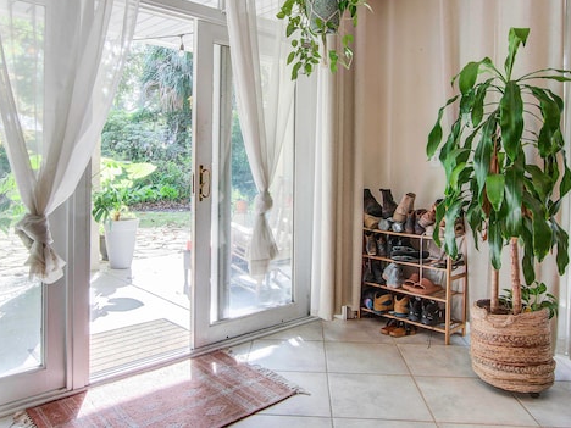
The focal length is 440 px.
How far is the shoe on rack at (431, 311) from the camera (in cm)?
287.9
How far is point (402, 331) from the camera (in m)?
2.934
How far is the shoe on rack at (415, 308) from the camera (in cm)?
292.8
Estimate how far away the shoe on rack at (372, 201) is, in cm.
325.4
